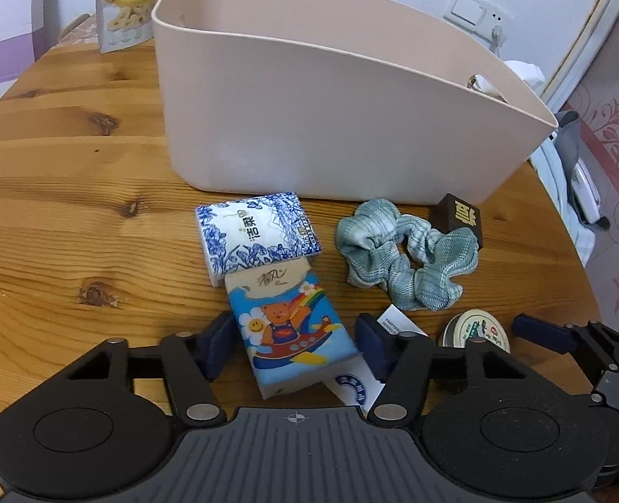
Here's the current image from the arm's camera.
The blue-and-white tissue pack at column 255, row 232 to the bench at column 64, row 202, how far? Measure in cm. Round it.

about 14 cm

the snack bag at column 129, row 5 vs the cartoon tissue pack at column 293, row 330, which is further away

the snack bag

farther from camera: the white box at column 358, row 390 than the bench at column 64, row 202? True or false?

false

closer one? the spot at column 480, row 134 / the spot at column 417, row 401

the spot at column 417, row 401

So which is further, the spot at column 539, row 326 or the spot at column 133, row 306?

the spot at column 539, row 326

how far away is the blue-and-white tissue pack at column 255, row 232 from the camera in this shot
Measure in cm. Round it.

about 17 cm

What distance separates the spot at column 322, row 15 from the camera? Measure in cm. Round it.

about 26 cm

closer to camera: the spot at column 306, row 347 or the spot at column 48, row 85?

the spot at column 306, row 347

